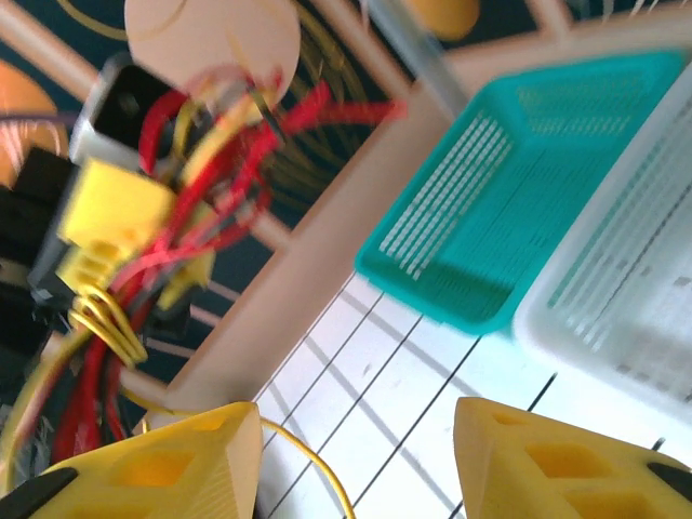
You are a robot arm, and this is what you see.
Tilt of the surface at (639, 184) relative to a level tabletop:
77°
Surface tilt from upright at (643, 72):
12°
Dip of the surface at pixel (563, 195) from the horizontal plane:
2°
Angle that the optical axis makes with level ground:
31°
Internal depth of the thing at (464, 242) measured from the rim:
102 millimeters
